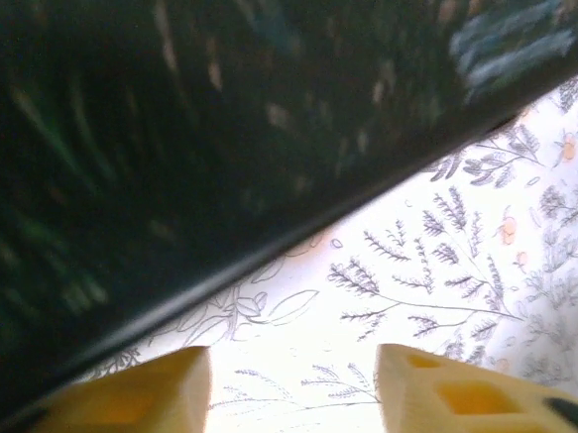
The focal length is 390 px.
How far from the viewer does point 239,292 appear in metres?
0.122

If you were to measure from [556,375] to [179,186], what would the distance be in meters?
0.227

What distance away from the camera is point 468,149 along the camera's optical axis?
0.173 m

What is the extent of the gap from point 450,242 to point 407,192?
33 millimetres

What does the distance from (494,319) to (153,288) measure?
0.159 meters

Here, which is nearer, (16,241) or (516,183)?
(16,241)

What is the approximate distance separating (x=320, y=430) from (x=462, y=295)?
0.086 m

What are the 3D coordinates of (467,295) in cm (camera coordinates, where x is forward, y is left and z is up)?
(17.4, -8.1, -3.6)

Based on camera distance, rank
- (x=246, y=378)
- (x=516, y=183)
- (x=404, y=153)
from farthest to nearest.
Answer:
(x=516, y=183)
(x=404, y=153)
(x=246, y=378)

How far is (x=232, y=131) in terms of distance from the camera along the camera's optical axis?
115 millimetres

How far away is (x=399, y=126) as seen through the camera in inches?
5.79

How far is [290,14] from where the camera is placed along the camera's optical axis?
0.122m

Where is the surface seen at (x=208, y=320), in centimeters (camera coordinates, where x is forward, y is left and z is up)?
(11.8, 2.5, -3.2)

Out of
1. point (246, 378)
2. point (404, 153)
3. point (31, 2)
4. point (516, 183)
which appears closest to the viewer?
point (31, 2)

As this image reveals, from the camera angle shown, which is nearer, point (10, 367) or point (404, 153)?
point (10, 367)

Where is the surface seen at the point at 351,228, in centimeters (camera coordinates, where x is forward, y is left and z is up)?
(14.3, -2.3, -0.4)

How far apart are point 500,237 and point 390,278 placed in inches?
2.81

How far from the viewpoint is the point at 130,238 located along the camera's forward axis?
105mm

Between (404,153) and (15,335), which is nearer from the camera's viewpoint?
(15,335)

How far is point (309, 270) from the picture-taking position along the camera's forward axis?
0.441 feet

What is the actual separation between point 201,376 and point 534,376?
19.4cm

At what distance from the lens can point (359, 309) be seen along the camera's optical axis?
14.5 centimetres

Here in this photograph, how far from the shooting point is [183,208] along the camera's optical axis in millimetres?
112
